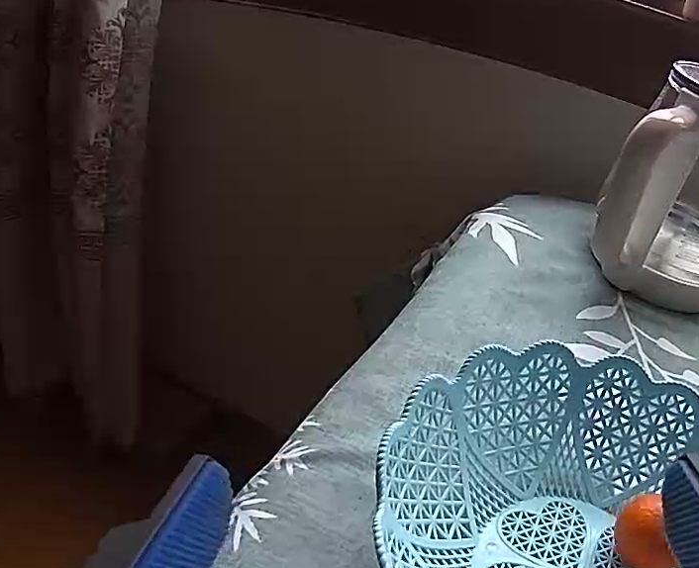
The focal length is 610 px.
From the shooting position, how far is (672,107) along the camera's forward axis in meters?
0.41

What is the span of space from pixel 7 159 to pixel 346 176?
579 mm

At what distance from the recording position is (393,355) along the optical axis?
35.1 centimetres

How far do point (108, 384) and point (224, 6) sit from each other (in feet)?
2.18

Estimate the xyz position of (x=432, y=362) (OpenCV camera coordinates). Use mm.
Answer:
(47, 46, 348)

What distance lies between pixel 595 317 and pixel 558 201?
21.7cm

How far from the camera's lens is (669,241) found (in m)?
0.46

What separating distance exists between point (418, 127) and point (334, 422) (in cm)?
52.9

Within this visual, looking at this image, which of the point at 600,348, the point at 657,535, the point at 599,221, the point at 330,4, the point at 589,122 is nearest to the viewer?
the point at 657,535

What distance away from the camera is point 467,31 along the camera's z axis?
0.67 meters

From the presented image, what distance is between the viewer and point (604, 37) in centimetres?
60.1

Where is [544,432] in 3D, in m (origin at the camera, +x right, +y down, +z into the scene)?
(0.097, 0.076, 0.291)

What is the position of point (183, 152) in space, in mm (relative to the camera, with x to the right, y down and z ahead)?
(-272, -210, 946)

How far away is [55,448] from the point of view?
3.664 ft

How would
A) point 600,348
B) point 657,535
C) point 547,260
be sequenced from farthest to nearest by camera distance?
point 547,260, point 600,348, point 657,535

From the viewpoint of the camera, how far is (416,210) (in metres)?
0.80

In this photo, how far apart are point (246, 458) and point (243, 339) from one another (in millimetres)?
251

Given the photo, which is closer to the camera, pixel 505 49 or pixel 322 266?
pixel 505 49

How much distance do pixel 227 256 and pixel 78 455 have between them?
53.7 centimetres

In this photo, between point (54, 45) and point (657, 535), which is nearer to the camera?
point (657, 535)

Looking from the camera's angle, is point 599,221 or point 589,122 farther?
point 589,122

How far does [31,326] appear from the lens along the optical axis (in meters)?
1.07

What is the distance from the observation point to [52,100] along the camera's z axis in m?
0.84
